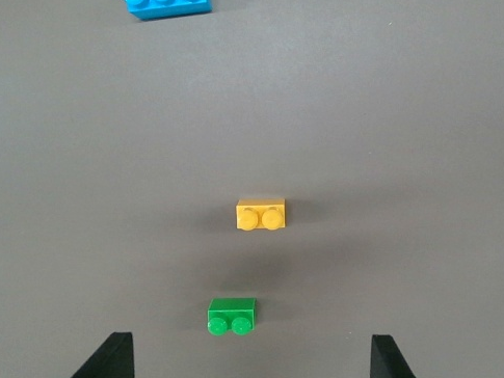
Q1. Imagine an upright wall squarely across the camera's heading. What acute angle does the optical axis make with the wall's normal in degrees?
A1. 79°

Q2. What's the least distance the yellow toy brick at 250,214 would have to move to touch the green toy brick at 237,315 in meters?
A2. 0.116 meters

